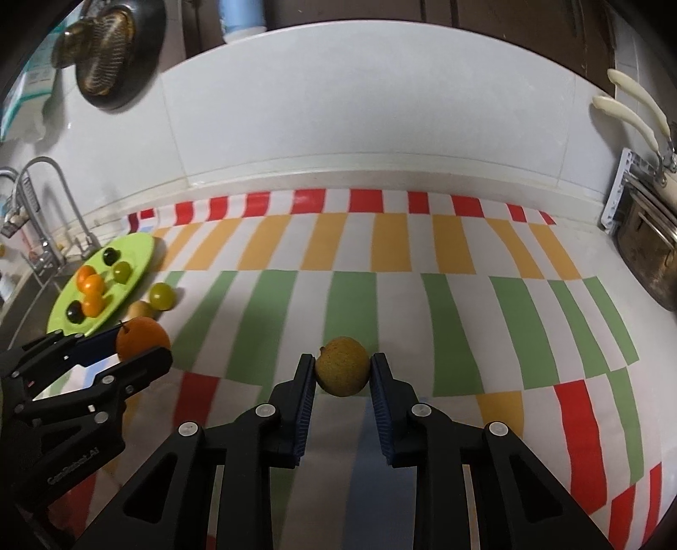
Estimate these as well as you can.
After mirroring the image left-to-right, would the small brownish-yellow round fruit at pixel <342, 365> sit to the right or left of the orange at pixel <139, 335>?
[A] right
[B] left
Answer: B
From the camera's view, can you rule out the small brownish-yellow round fruit at pixel <342, 365> being to the left of the green fruit at pixel <160, 296>?
[A] yes
[B] no
Answer: A
Suppose you stand behind the camera facing the same way. Which shoulder, left or right, is the orange at pixel <139, 335> closer to?
[A] left
[B] right
Answer: A
